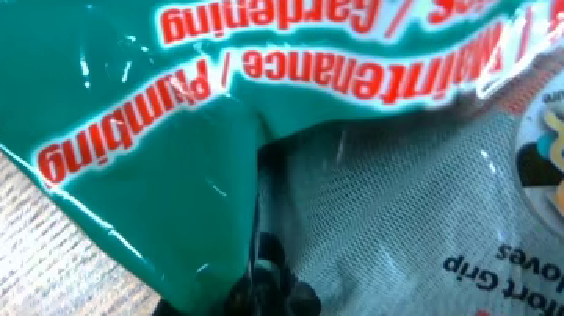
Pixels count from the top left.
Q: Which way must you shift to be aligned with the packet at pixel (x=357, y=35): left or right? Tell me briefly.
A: right
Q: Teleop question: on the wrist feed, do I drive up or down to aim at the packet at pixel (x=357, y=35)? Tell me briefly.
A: Shift up.
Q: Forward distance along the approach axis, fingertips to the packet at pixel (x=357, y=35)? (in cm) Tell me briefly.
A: Around 1.2 cm to go.
